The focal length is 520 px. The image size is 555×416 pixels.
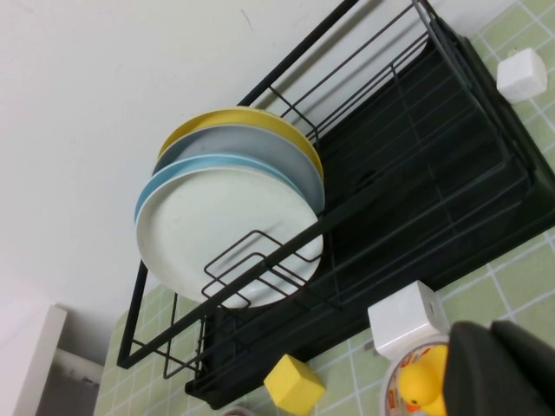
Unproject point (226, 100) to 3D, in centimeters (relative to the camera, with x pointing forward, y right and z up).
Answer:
(67.5, -6.2, 15.2)

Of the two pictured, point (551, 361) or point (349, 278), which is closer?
point (551, 361)

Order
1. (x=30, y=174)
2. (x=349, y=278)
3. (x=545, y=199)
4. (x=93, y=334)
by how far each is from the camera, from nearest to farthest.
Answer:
(x=545, y=199) → (x=349, y=278) → (x=30, y=174) → (x=93, y=334)

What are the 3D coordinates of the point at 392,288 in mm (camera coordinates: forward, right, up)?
(467, 104, -61)

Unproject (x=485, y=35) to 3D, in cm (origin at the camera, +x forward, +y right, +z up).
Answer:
(59.5, 23.5, 20.6)

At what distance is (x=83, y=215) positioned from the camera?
79.9 cm

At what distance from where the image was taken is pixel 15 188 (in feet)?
2.51

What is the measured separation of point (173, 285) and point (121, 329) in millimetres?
388

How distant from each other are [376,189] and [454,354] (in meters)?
0.29

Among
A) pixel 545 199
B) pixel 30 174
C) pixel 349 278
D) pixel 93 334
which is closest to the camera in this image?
pixel 545 199

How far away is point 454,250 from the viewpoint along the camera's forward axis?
1.436 ft

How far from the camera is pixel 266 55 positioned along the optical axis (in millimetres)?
637

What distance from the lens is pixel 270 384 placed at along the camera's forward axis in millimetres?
493

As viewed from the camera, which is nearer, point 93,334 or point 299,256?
point 299,256

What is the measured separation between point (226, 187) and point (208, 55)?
0.705 feet

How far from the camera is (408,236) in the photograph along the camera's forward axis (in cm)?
48.7

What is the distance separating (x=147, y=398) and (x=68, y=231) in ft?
0.95

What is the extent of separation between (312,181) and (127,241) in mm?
405

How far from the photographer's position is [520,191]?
0.41 meters

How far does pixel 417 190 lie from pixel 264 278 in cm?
18.0

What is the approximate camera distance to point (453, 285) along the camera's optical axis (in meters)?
0.46

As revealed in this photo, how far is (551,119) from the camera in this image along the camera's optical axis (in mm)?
471

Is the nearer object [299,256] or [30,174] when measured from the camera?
[299,256]
